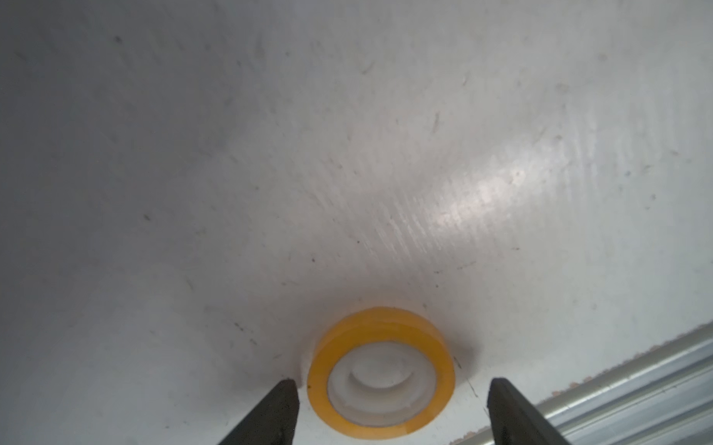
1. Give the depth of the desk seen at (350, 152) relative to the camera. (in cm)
7.5 centimetres from the camera.
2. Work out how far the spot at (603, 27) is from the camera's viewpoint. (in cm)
Somewhere near 6.3 centimetres.
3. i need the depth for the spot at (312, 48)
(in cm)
6.8 centimetres or so.
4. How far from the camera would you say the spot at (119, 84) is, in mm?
Around 73 millimetres.
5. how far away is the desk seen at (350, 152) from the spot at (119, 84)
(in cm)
Estimated: 5.9 centimetres.
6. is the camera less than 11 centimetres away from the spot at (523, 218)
yes
